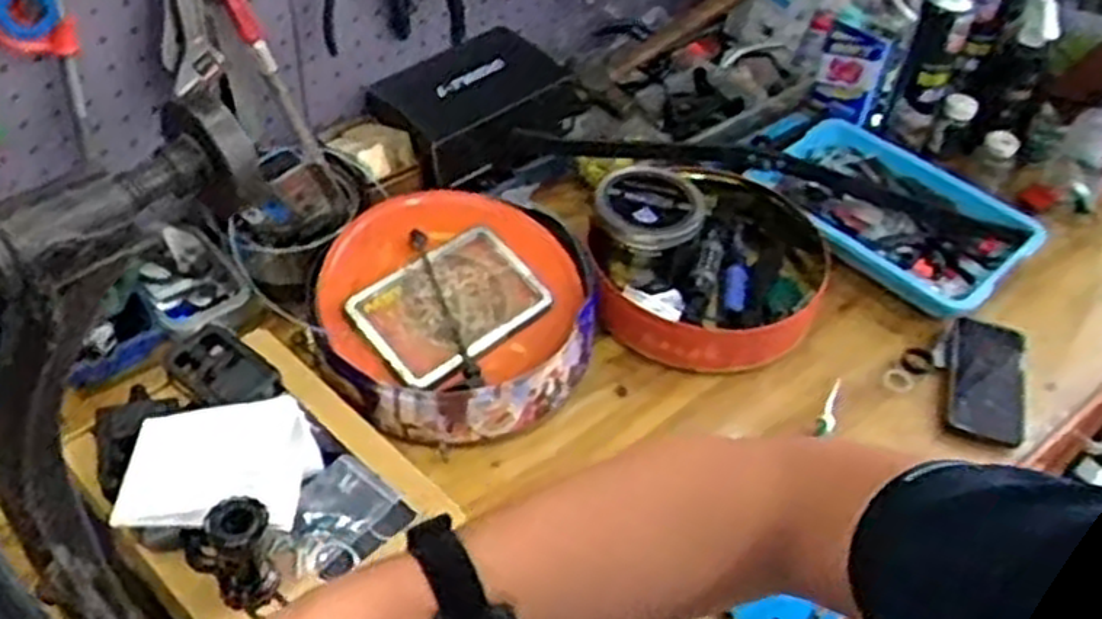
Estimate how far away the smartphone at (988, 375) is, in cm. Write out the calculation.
Opposite edges: (989, 323), (982, 442)
Actual span across the line of sight ≈ 13.6 cm
Apparent span = √((989 - 982)² + (442 - 323)²) = 119 px
Focal length ≈ 980 px
Depth = focal length · actual span / apparent span = 980 · 13.6 / 119 = 112.0 cm
